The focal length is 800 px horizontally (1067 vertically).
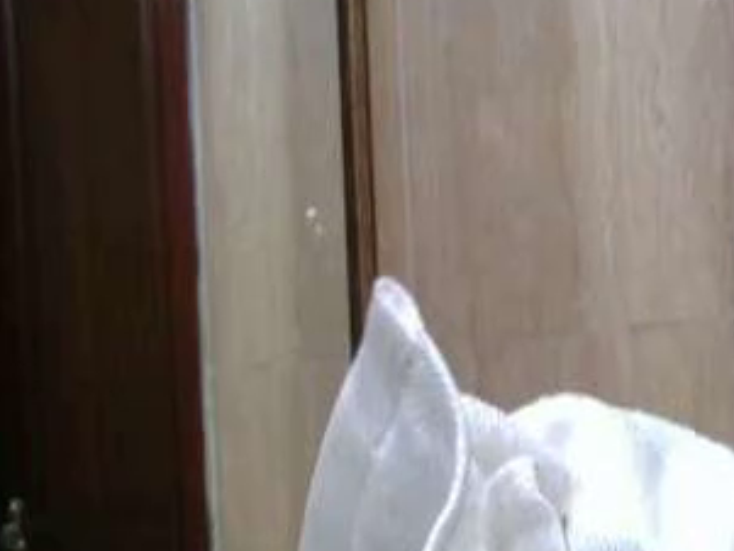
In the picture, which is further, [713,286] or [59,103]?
[59,103]

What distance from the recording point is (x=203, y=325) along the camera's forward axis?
44.41 inches

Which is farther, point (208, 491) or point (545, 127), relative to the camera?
point (208, 491)

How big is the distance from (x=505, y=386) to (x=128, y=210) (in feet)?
1.848

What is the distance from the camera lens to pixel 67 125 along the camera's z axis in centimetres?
130.3

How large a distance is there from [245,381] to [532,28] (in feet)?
1.665

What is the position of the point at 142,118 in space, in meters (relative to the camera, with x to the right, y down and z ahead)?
(-0.276, -0.144, 1.036)

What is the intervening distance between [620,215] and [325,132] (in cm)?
39.3

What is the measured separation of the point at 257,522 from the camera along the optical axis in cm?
106.3

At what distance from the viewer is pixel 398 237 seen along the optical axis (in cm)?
97.0

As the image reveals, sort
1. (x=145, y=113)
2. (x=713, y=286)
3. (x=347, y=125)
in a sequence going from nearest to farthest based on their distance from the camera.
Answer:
1. (x=713, y=286)
2. (x=347, y=125)
3. (x=145, y=113)

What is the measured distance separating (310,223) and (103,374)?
337mm

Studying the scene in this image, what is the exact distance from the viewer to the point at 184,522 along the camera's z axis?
1115 mm

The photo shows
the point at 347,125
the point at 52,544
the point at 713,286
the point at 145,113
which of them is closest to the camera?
the point at 713,286

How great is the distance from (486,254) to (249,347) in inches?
14.04

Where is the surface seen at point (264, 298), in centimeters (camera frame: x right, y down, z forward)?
(-13.5, 2.4, 108.1)

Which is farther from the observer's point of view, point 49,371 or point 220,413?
point 49,371

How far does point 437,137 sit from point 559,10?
175 mm

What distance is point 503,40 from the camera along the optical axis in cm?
91.5

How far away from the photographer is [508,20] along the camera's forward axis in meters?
0.915

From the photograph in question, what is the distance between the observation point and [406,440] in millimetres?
202

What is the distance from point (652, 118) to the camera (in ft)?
2.661

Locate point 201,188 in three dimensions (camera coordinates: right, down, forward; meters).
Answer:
(-0.228, -0.088, 1.145)
